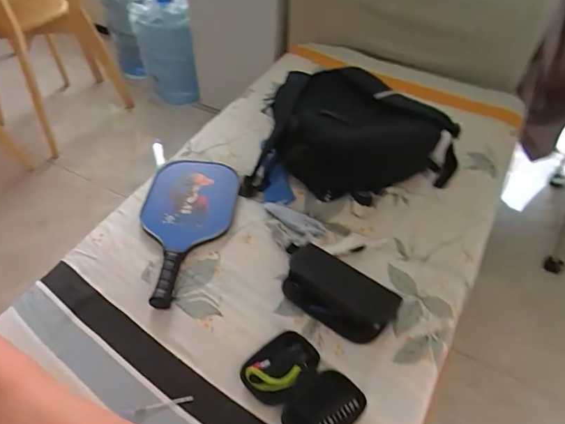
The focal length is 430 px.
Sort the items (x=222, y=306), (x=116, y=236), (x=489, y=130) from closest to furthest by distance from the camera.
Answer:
1. (x=222, y=306)
2. (x=116, y=236)
3. (x=489, y=130)

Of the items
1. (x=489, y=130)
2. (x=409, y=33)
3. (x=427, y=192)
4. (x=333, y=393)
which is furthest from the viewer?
(x=409, y=33)

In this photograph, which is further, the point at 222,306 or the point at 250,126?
the point at 250,126

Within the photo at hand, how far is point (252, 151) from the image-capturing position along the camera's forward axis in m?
1.073

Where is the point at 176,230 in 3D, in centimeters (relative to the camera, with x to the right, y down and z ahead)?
(-21.9, 3.8, 87.5)

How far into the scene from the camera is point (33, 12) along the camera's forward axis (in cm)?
161.2

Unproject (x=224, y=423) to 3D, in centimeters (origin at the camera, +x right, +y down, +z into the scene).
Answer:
(-8.8, 32.1, 63.1)

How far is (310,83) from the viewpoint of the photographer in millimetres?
1161

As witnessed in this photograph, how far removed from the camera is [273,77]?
52.10 inches

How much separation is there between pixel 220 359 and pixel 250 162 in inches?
19.79

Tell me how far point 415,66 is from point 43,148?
1604 millimetres

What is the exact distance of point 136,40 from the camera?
1.827 metres

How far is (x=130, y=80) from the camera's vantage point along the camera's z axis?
80.33 inches

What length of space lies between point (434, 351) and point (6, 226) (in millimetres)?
1380

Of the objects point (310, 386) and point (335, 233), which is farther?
point (335, 233)

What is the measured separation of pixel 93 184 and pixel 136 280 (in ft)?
2.966

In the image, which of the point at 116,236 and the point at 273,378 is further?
the point at 116,236

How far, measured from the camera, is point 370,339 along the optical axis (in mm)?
727

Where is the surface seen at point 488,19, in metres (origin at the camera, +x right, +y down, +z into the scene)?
(0.525, -0.489, 1.167)

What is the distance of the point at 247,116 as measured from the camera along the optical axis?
1.235 meters

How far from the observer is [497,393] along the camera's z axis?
107.6 cm

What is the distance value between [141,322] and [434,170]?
0.725 m

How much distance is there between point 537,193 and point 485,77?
0.623m
